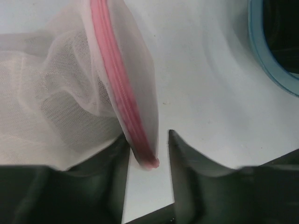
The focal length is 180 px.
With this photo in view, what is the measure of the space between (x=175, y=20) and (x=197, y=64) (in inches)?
2.48

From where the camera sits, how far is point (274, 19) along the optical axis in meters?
0.187

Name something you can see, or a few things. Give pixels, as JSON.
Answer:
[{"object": "mesh", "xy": [60, 93]}]

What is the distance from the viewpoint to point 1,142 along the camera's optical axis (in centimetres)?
25.9

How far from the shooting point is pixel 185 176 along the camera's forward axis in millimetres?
77

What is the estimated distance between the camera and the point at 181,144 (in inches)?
4.34

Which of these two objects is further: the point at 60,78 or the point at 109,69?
the point at 60,78

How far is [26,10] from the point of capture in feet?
0.805

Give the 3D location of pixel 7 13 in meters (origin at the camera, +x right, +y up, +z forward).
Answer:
(-0.196, 0.137, 0.248)

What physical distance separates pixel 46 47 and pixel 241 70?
25.8 centimetres

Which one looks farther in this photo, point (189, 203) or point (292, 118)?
point (292, 118)

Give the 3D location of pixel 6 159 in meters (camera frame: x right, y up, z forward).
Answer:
(-0.214, -0.069, 0.267)

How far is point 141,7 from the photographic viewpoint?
233 millimetres

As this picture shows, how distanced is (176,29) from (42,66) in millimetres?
174

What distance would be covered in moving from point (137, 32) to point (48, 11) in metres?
0.125

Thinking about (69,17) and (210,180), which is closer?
(210,180)

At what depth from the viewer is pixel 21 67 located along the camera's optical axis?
0.770 ft

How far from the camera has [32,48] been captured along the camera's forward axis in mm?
244
